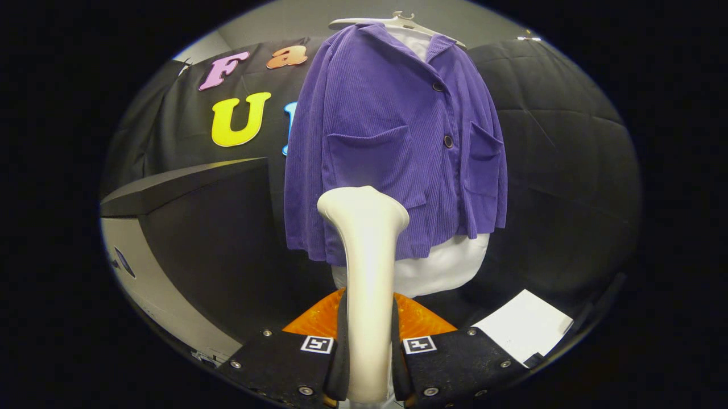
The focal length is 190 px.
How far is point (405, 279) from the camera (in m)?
0.30
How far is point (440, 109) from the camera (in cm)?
24.2
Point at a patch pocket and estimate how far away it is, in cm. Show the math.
Pixel: (367, 161)
Opposite edges: (323, 176), (417, 165)
Span in the image = √((417 − 323)² + (176 − 165)²) = 95 px
Real span ≈ 13.6 cm
Depth = focal length × real span / span in the image = 190 × 13.6 / 95 = 27.2 cm
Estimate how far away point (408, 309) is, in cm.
11.0
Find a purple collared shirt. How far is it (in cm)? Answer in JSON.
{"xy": [395, 128], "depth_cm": 24.1}
